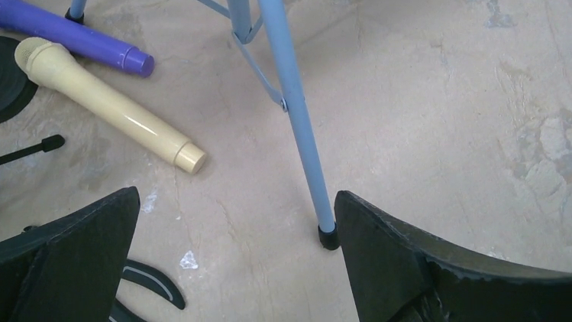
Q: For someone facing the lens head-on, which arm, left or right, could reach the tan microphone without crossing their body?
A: right
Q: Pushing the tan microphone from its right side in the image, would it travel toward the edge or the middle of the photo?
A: the edge
